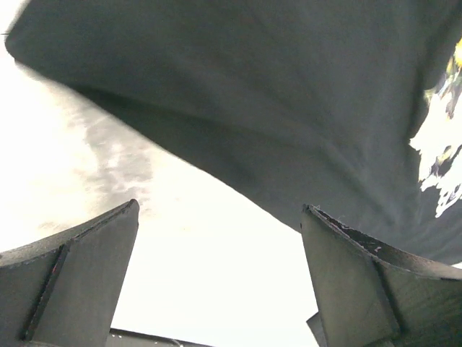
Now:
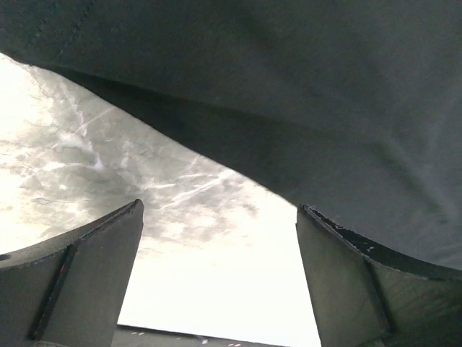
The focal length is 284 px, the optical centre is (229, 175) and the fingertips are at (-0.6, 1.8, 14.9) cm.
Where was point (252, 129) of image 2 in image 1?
[219, 136]
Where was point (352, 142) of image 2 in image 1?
[299, 147]
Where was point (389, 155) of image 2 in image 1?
[331, 159]
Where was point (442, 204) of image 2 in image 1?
[384, 205]
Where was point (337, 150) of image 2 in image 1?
[288, 155]
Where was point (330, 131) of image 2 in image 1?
[281, 138]
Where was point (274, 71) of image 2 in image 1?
[233, 88]
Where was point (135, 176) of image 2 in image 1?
[122, 175]
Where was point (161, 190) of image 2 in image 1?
[144, 188]
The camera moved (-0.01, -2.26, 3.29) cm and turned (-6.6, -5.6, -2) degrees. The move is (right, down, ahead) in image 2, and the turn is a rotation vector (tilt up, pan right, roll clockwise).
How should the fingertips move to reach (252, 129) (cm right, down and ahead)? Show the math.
Match in image 1: (219, 136)
Lens distortion: small
Without the rotation = (219, 136) rotated by (6.6, 5.6, 2) degrees = (249, 102)
Disparity in y = 102 − 129 = -27 px
Pixels from centre = 102 − 175 = -73 px
Depth = (focal length × move down − pixels from centre × move ahead) ÷ disparity = (284 × (-2.26) − (-73) × 3.29) ÷ (-27) = (-641.84 − (-240.17)) ÷ (-27) = -401.67 ÷ (-27) = 14.9 cm
Right of the camera = (x − centre x) × depth ÷ focal length = (252 − 229) × 14.9 ÷ 284 = 1.2 cm
Down from the camera = (y − centre y) × depth ÷ focal length = (129 − 175) × 14.9 ÷ 284 = -2.4 cm
From the fingertips = (right, down, depth) − fingertips = (1.2, -2.4, 14.9) − (-0.6, 1.8, 14.9) = (1.8, -4.2, 0.0) cm
Would closing now pinch that exact spot? no
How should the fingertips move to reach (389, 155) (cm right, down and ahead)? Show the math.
Match in image 1: (331, 159)
Lens distortion: small
Without the rotation = (331, 159) rotated by (6.6, 5.6, 2) degrees = (366, 129)
Disparity in y = 129 − 155 = -26 px
Pixels from centre = 129 − 175 = -46 px
Depth = (focal length × move down − pixels from centre × move ahead) ÷ disparity = (284 × (-2.26) − (-46) × 3.29) ÷ (-26) = (-641.84 − (-151.34)) ÷ (-26) = -490.5 ÷ (-26) = 18.9 cm
Right of the camera ≈ 10.8 cm
Down from the camera ≈ -1.4 cm
From the fingertips = (right, down, depth) − fingertips = (10.8, -1.4, 18.9) − (-0.6, 1.8, 14.9) = (11.4, -3.2, 4.0) cm
Would closing now pinch that exact spot? no
